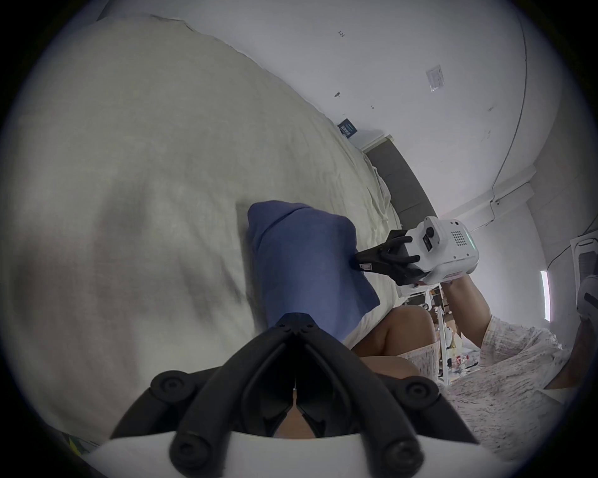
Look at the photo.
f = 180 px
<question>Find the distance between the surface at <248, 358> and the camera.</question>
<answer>~6.3 cm</answer>
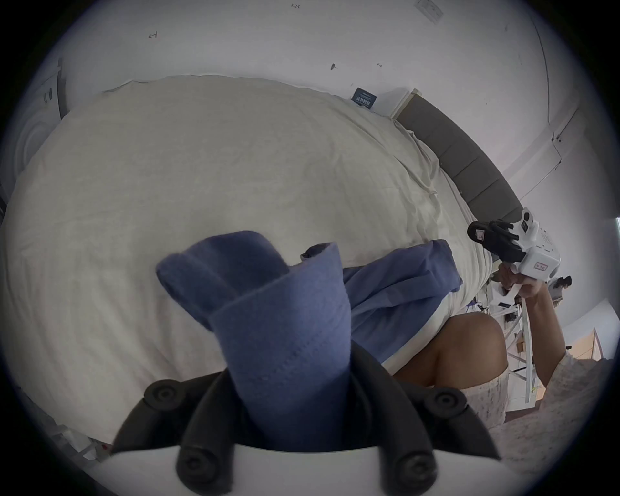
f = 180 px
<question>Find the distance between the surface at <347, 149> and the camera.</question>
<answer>~45.1 cm</answer>
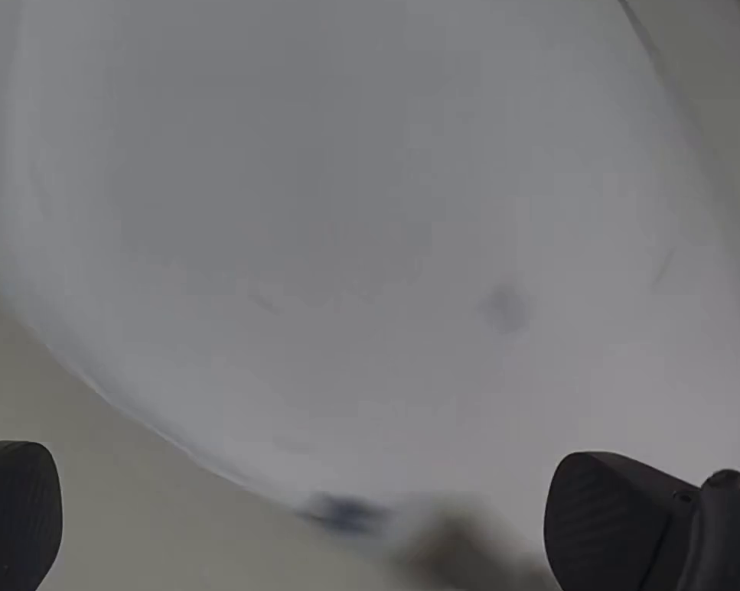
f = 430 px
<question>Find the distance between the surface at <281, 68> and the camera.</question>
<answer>~107.8 cm</answer>
